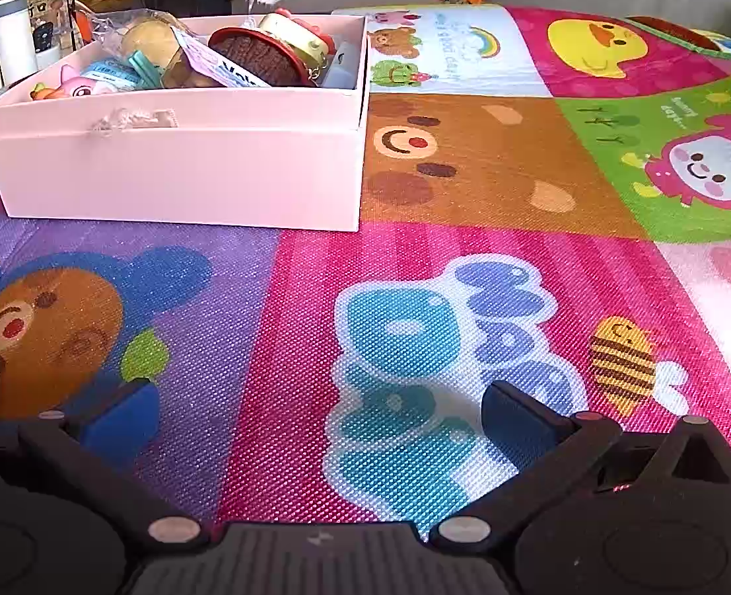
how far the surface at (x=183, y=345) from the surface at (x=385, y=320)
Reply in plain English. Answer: From the surface at (x=183, y=345) to the surface at (x=385, y=320) it is 0.076 metres.
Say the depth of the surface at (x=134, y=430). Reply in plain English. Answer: The distance from the camera to the surface at (x=134, y=430) is 0.107 metres.
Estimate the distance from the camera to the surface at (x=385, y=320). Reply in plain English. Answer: Measured from the camera, the surface at (x=385, y=320) is 0.185 metres away.
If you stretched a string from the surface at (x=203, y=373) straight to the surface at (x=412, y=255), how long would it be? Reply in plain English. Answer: The estimated distance from the surface at (x=412, y=255) to the surface at (x=203, y=373) is 0.105 metres.
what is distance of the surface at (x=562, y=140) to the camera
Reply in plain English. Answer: The distance from the camera to the surface at (x=562, y=140) comes out to 0.325 metres.
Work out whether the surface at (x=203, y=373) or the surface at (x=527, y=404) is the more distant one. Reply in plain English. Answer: For the surface at (x=203, y=373) versus the surface at (x=527, y=404), the deeper object is the surface at (x=203, y=373).
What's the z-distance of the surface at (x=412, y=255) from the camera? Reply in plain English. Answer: Looking through the camera, the surface at (x=412, y=255) is about 0.217 metres away.
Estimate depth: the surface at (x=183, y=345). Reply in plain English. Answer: The estimated depth of the surface at (x=183, y=345) from the camera is 0.169 metres.
